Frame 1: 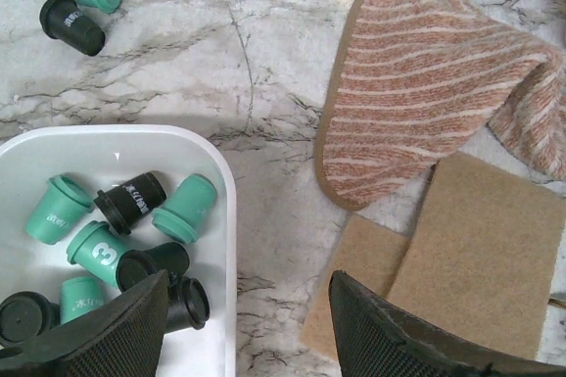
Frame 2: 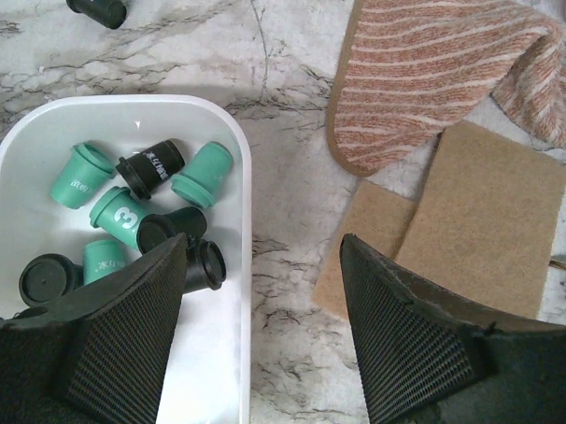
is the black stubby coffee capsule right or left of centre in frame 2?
Left

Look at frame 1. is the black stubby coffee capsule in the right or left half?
Left

